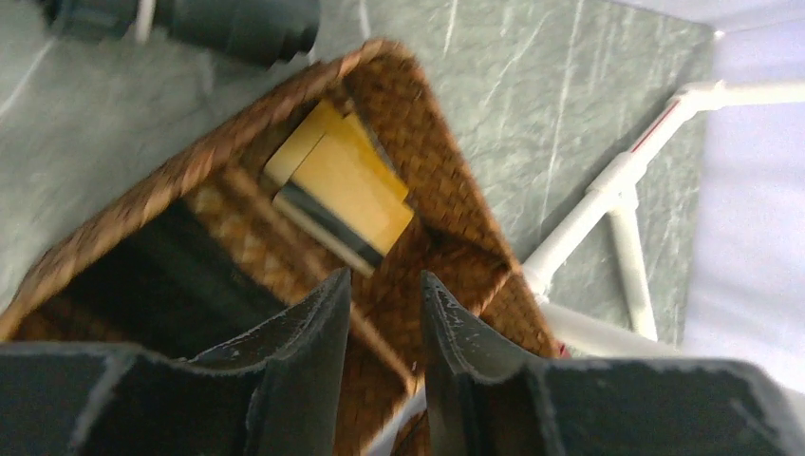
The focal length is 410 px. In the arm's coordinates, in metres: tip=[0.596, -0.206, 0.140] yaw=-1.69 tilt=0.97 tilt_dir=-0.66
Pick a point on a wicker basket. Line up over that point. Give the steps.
Wicker basket: pixel (451, 244)
Going straight down, the gripper lands at: (277, 245)
Offset right in the image ≈ 0.119 m
Offset up in the image ≈ -0.006 m
Image right, in the arm's axes = (cos(yaw), sin(yaw)) = (cos(-1.69), sin(-1.69)) = (-0.119, -0.993)
Image up, in the arm's axes = (-sin(yaw), cos(yaw)) = (0.993, -0.119)
Move = offset right × image right + offset up × image up = 0.119 × (-0.119, -0.993) + (-0.006) × (0.993, -0.119) = (-0.020, -0.117) m
Goal = tip + move = (0.596, -0.206) + (-0.020, -0.117) = (0.576, -0.323) m
Length of the move = √((-0.020)² + (-0.117)²) = 0.119 m
Lined up to begin with (within 0.02 m)? 0.119 ≥ 0.02, so no
